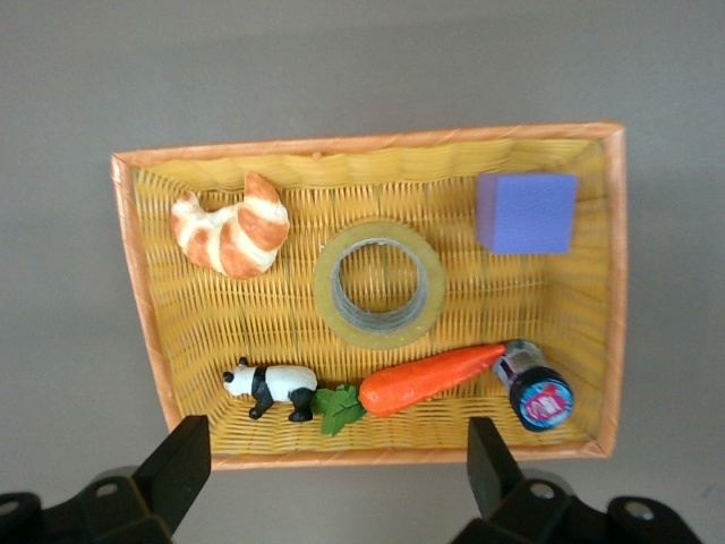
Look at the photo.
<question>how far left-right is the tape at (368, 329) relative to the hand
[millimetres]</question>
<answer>right 12 millimetres</answer>
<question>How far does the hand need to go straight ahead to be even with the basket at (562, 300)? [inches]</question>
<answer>9.5 inches</answer>
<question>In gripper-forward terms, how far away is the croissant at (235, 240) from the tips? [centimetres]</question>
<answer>20.3 centimetres</answer>
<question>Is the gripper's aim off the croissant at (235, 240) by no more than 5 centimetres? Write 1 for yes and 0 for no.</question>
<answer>0</answer>
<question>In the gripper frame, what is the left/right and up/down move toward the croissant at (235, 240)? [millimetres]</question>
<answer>left 98 millimetres; up 74 millimetres</answer>
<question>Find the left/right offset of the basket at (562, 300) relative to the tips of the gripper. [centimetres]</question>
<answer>right 19.0 centimetres</answer>
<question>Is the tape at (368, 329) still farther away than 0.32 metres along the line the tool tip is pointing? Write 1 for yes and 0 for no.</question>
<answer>0</answer>
